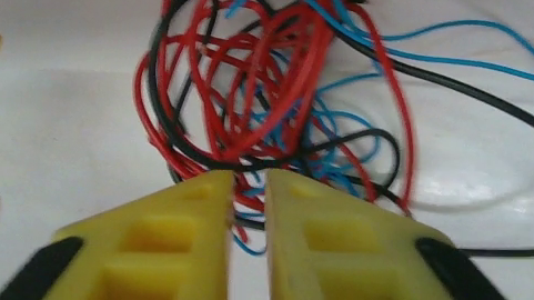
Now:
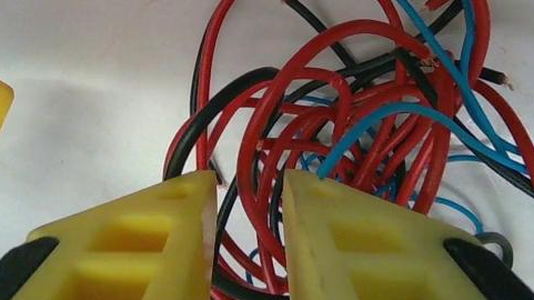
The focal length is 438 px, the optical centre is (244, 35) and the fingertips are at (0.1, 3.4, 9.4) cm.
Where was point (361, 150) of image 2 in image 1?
[280, 72]
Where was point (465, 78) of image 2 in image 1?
out of view
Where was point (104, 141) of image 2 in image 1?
[93, 116]
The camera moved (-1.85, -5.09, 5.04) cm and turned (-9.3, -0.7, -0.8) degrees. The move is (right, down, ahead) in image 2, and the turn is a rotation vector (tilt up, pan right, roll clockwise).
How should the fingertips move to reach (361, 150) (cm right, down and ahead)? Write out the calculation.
In image 1: (280, 72)
Lens distortion: small
With the camera's turn undone = (280, 72) rotated by (9.3, 0.7, 0.8) degrees = (285, 1)
Disparity in y = 1 - 150 = -149 px
Pixels from centre = 1 - 35 = -34 px
Depth = (focal length · move down - pixels from centre · move ahead) / disparity = (438 · (-5.09) - (-34) · 5.04) / (-149) = (-2229.42 - (-171.36)) / (-149) = -2058.06 / (-149) = 13.8 cm
Right of the camera = (x - centre x) · depth / focal length = (361 - 244) · 13.8 / 438 = 3.7 cm
Down from the camera = (y - centre y) · depth / focal length = (150 - 35) · 13.8 / 438 = 3.6 cm
From the fingertips = (right, down, depth) - fingertips = (3.7, 3.6, 13.8) - (0.1, 3.4, 9.4) = (3.6, 0.2, 4.4) cm
Between the fingers? no
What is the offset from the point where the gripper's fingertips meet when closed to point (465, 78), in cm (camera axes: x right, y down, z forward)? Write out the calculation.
In image 1: out of view, so can't triangulate
Depth ≈ 11.5 cm
Right of the camera = (x - centre x) · depth / focal length = (465 - 244) · 11.5 / 438 = 5.8 cm
Down from the camera = (y - centre y) · depth / focal length = (78 - 35) · 11.5 / 438 = 1.1 cm
From the fingertips = (right, down, depth) - fingertips = (5.8, 1.1, 11.5) - (0.1, 3.4, 9.4) = (5.7, -2.3, 2.1) cm
Between the fingers? no
